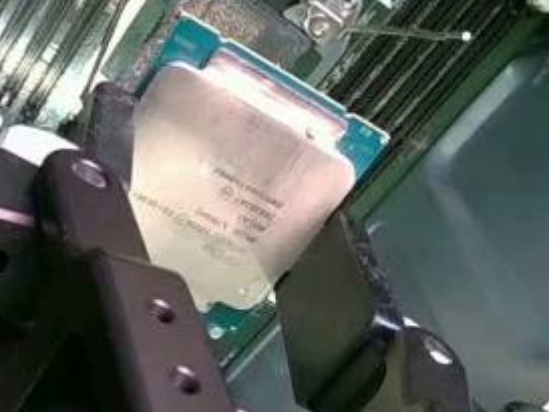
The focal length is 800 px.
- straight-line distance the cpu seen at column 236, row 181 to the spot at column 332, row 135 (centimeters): 2
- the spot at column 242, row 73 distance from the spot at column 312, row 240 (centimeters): 4
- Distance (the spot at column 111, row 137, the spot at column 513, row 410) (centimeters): 8
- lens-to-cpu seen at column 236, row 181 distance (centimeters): 15
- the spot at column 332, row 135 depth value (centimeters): 15
